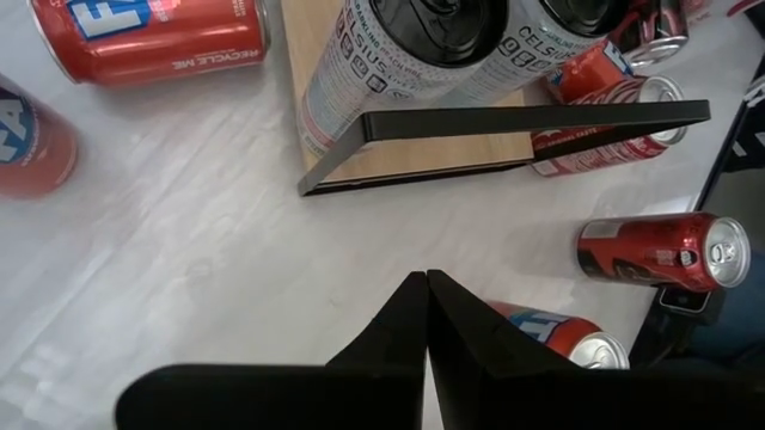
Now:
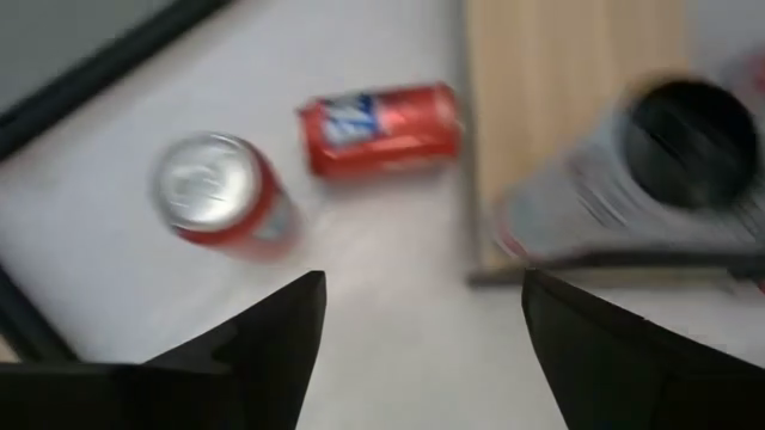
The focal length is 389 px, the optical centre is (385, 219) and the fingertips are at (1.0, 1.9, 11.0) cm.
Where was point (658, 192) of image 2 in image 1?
[409, 45]
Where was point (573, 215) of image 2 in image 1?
[350, 85]
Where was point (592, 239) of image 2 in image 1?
[371, 110]
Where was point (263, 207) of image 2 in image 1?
out of view
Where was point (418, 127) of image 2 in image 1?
[205, 10]
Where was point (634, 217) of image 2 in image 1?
[403, 78]
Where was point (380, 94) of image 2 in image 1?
out of view
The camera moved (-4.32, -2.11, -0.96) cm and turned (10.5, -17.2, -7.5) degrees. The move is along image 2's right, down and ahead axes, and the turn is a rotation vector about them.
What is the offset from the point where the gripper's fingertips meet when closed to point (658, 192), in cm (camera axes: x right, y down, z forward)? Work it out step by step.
Match in image 1: (409, 45)
Lens distortion: small
With the camera's turn undone = (409, 45) rotated by (-10.5, 17.2, 7.5) degrees = (546, 128)
Parallax in x = 546 − 658 = -112 px
Pixels from centre = 546 − 385 = 161 px
Depth = (focal length × move right − pixels from centre × move ahead) / parallax = (389 × (-4.32) − 161 × (-0.96)) / (-112) = (-1680.48 − (-154.56)) / (-112) = -1525.92 / (-112) = 13.6 cm
Right of the camera ≈ 9.7 cm
Down from the camera ≈ -0.9 cm
Offset = (right, down, depth) − fingertips = (9.7, -0.9, 13.6) − (1.0, 1.9, 11.0) = (8.7, -2.8, 2.6) cm
Between the fingers? no
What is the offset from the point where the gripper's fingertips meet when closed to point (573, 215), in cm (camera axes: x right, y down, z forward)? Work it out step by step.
Match in image 1: (350, 85)
Lens distortion: small
With the camera's turn undone = (350, 85) rotated by (-10.5, 17.2, 7.5) degrees = (480, 163)
Parallax in x = 480 − 573 = -93 px
Pixels from centre = 480 − 385 = 95 px
Depth = (focal length × move right − pixels from centre × move ahead) / parallax = (389 × (-4.32) − 95 × (-0.96)) / (-93) = (-1680.48 − (-91.2)) / (-93) = -1589.28 / (-93) = 17.1 cm
Right of the camera = (x − centre x) × depth / focal length = (573 − 385) × 17.1 / 389 = 8.3 cm
Down from the camera = (y − centre y) × depth / focal length = (215 − 219) × 17.1 / 389 = -0.2 cm
Offset = (right, down, depth) − fingertips = (8.3, -0.2, 17.1) − (1.0, 1.9, 11.0) = (7.3, -2.1, 6.1) cm
Between the fingers? no
